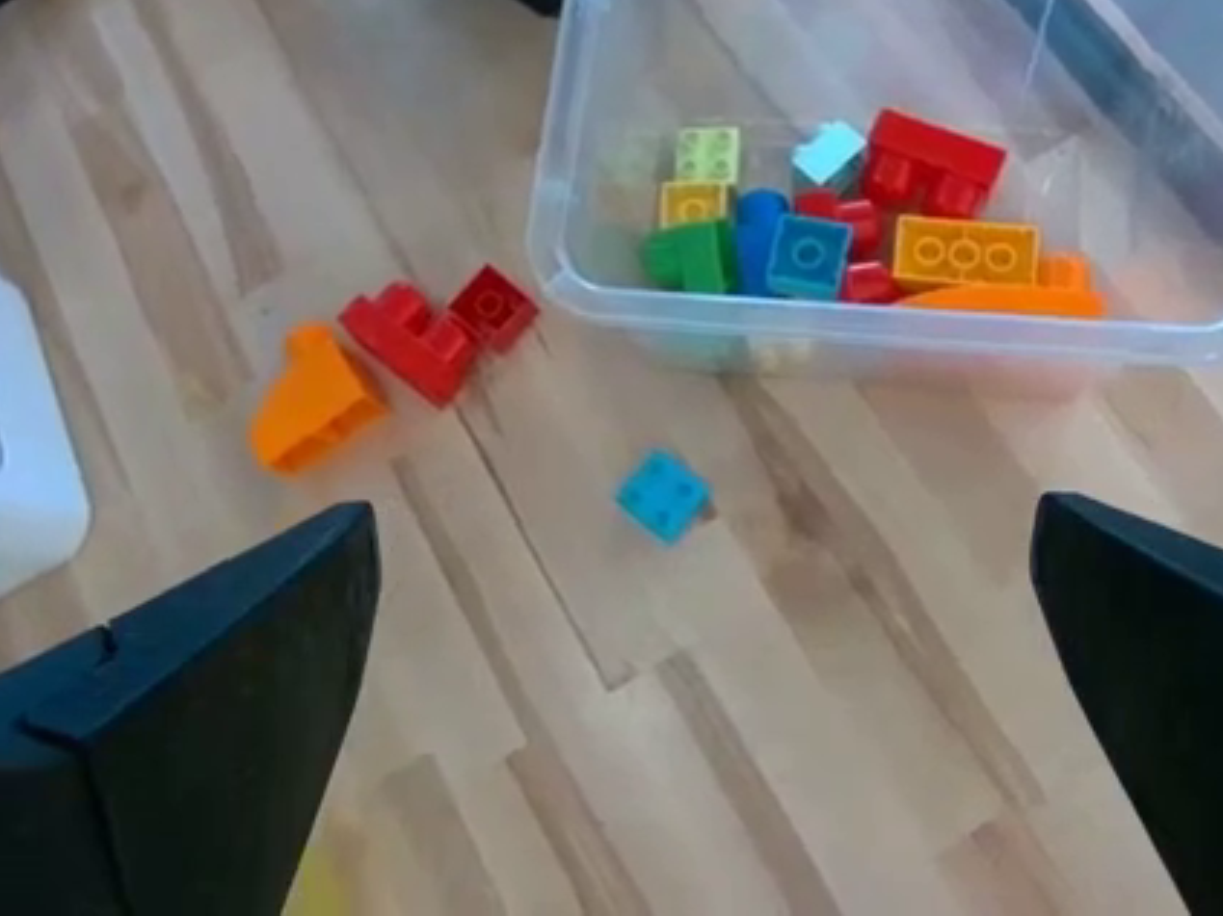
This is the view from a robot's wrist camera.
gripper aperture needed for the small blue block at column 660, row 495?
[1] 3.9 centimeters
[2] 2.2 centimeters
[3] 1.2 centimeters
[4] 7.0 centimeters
[1] 3.9 centimeters
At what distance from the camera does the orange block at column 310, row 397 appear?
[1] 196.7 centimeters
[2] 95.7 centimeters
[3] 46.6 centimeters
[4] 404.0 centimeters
[3] 46.6 centimeters
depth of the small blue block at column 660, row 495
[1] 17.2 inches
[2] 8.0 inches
[1] 17.2 inches
